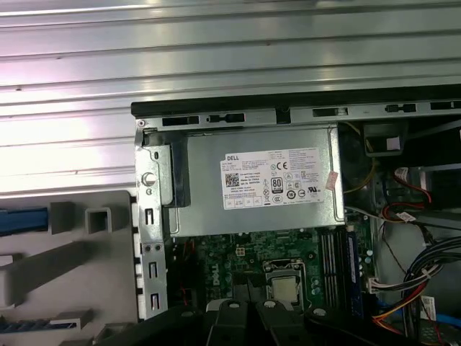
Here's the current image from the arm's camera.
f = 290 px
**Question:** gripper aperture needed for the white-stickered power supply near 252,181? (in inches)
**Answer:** Roughly 4.3in.

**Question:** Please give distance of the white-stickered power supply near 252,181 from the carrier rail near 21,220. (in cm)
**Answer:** Just about 24.3cm.

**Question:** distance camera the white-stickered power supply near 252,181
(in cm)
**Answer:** Approximately 22.0cm.

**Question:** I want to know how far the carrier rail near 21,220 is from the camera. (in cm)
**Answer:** It's roughly 28.8cm from the lens.

